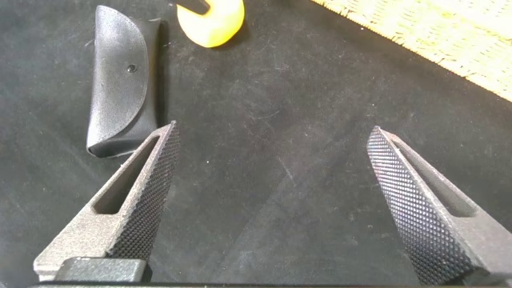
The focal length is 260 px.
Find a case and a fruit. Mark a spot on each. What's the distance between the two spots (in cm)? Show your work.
Case: at (120, 80), depth ≈ 27.5 cm
Fruit: at (210, 16), depth ≈ 26.8 cm
Difference in the image plane ≈ 11.6 cm
Depth difference = 27.5 − 26.8 = 0.7 cm
Distance = √(difference in the image plane² + depth difference²) = √(11.6² + 0.7²) = 11.6 cm
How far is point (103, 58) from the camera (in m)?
0.281
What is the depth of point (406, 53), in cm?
27.5
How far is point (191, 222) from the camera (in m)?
0.264
